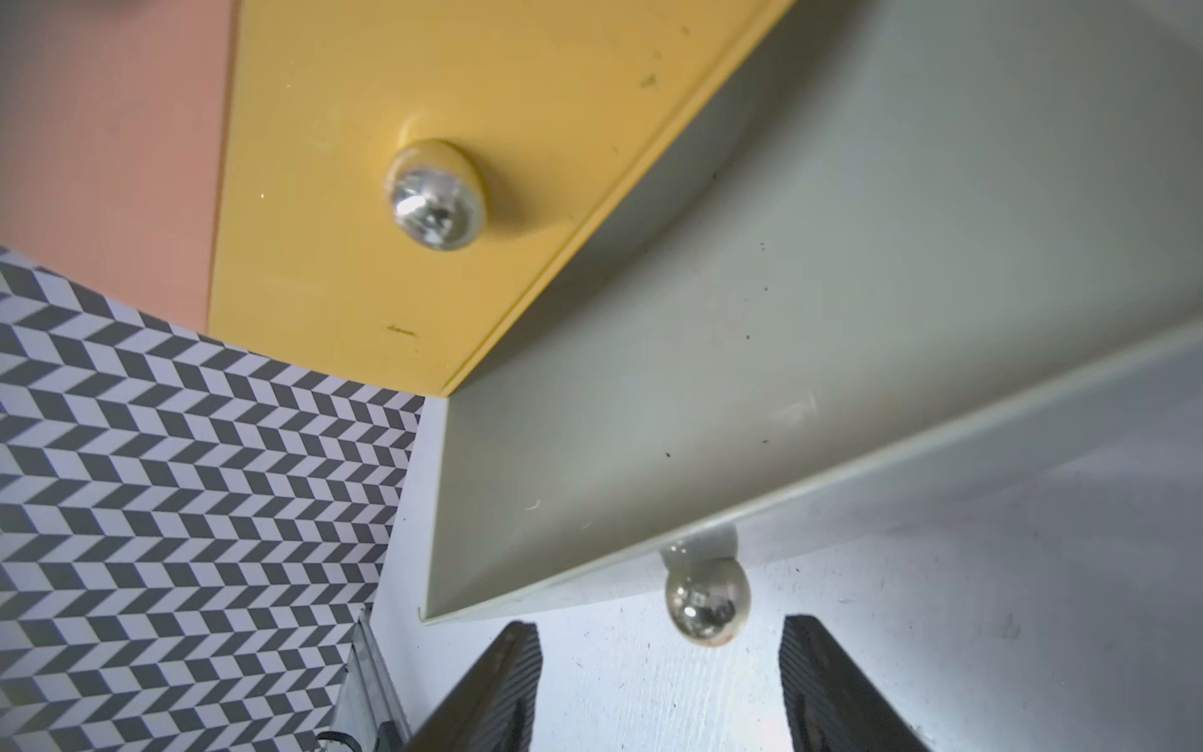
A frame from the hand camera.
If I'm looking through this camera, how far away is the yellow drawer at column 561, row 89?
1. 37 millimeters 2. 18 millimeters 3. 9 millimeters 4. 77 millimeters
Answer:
4
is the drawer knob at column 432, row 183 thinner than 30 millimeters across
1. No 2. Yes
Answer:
2
